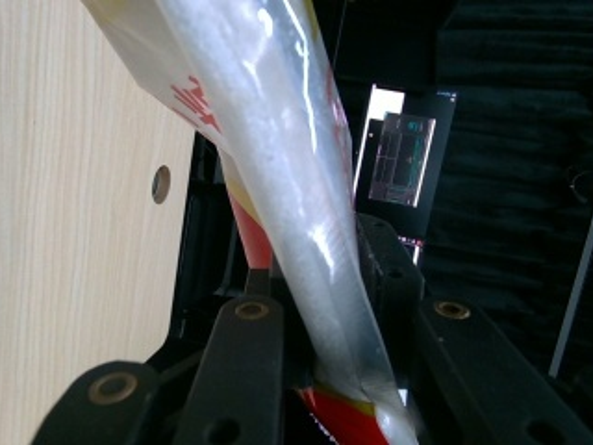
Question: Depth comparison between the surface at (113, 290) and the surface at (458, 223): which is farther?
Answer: The surface at (458, 223).

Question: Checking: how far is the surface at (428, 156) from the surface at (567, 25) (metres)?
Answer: 0.90 m.

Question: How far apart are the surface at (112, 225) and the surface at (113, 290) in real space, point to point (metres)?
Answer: 0.08 m.

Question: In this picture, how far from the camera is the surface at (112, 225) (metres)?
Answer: 0.41 m.

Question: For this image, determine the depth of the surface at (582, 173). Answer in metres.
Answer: 1.81 m.

